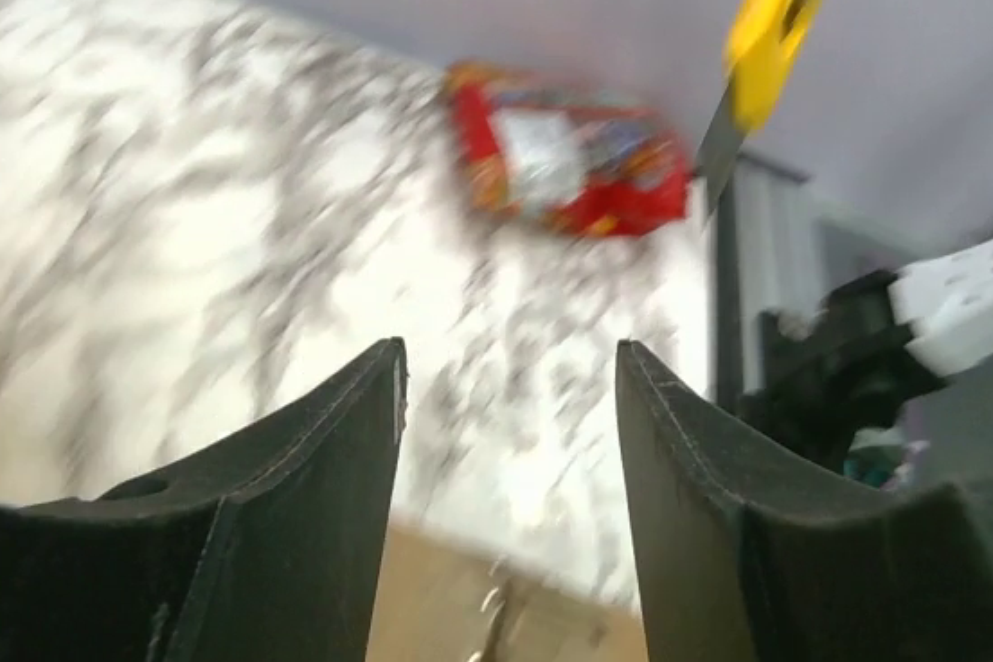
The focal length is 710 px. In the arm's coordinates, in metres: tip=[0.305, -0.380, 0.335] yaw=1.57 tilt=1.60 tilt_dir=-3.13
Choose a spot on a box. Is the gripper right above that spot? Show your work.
Box: at (465, 623)
Going straight down, the gripper lands at: (414, 547)
Offset right in the picture ≈ 0.019 m
Offset up in the picture ≈ -0.021 m
Picture right, in the arm's axes = (cos(yaw), sin(yaw)) = (cos(1.57), sin(1.57)) = (0.001, 1.000)
Picture up, in the arm's axes = (-sin(yaw), cos(yaw)) = (-1.000, 0.001)
Move = offset right · picture right + offset up · picture up = 0.019 · (0.001, 1.000) + (-0.021) · (-1.000, 0.001) = (0.021, 0.019) m
Goal = tip + move = (0.305, -0.380) + (0.021, 0.019) = (0.326, -0.361) m
Length of the move = √(0.021² + 0.019²) = 0.028 m
Lined up (within 0.02 m)? 0.028 ≥ 0.02, so no
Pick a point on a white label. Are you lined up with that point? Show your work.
White label: at (544, 155)
Going straight down, the gripper lands at: (414, 547)
Offset right in the picture ≈ 0.080 m
Offset up in the picture ≈ 0.355 m
Picture right, in the arm's axes = (cos(yaw), sin(yaw)) = (cos(1.57), sin(1.57)) = (0.001, 1.000)
Picture up, in the arm's axes = (-sin(yaw), cos(yaw)) = (-1.000, 0.001)
Move = offset right · picture right + offset up · picture up = 0.080 · (0.001, 1.000) + 0.355 · (-1.000, 0.001) = (-0.355, 0.080) m
Goal = tip + move = (0.305, -0.380) + (-0.355, 0.080) = (-0.050, -0.300) m
Length of the move = √((-0.355)² + 0.080²) = 0.364 m
Lined up (within 0.02 m)? 0.364 ≥ 0.02, so no
